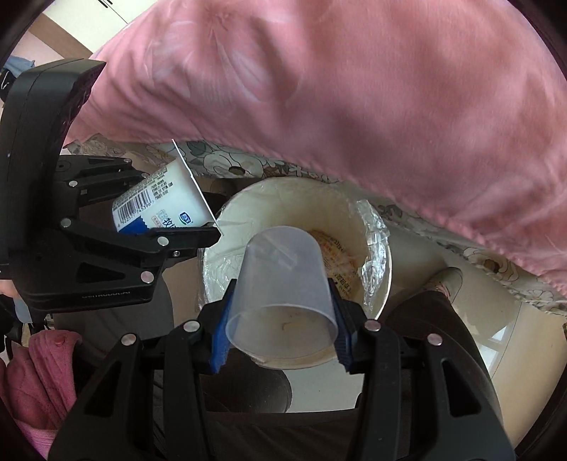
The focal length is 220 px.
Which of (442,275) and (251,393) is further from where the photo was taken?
(442,275)

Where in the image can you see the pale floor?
(525, 355)

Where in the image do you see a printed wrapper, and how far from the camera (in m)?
[337,255], 0.503 m

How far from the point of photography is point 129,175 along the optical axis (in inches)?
5.26

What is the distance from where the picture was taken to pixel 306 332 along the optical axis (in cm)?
10.6

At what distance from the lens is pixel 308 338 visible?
10.3 centimetres

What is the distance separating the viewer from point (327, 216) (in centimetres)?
37.8

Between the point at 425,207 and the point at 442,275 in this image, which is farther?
the point at 442,275

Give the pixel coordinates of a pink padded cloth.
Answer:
[43, 372]

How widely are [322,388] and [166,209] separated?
0.594m

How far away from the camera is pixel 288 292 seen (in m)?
0.086

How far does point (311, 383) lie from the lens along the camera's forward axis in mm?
482

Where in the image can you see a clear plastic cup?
[284,280]

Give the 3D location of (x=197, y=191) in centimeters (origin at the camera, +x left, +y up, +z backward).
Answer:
(5.0, 2.5, -12.2)

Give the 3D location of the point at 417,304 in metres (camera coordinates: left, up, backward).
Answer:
(-0.254, -0.132, -0.330)

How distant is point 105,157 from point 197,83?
98 mm

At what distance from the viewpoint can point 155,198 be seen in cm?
11.4

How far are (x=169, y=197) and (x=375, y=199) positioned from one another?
182 mm

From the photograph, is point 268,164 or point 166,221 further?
point 268,164

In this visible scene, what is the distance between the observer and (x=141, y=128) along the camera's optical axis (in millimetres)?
195

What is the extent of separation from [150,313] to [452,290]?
0.592 m
